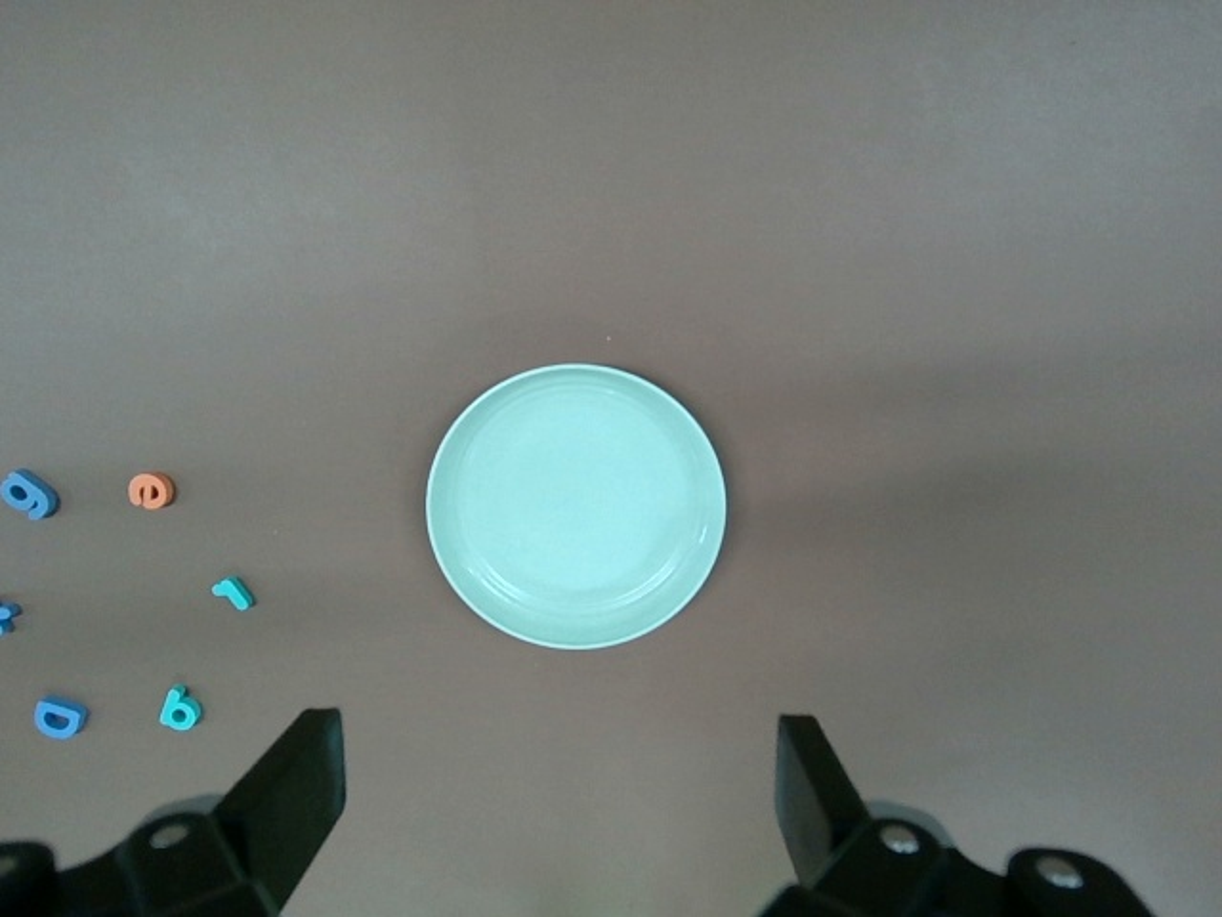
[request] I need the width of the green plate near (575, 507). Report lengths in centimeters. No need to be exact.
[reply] 20 centimeters.
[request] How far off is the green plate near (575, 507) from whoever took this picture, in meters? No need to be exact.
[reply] 0.51 meters.
